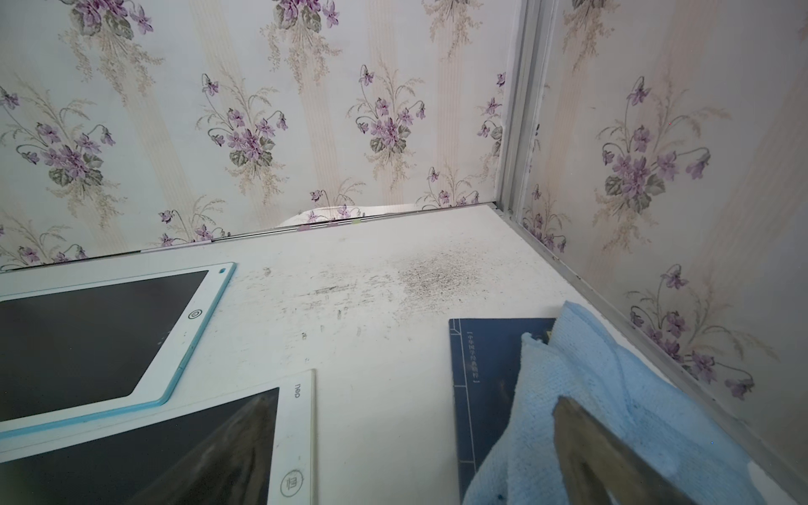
> In the approach direction, what's the distance between the fingertips and the blue-framed tablet near 87,332? Roughly is fine.
16 centimetres.
> Is the dark blue book near 485,370 left or right of the gripper, and by how much? Roughly is fine.
Right by 6 centimetres.
> how far forward along the approach axis is the dark blue book near 485,370 relative to the finger tips
Roughly is fine.
11 centimetres.
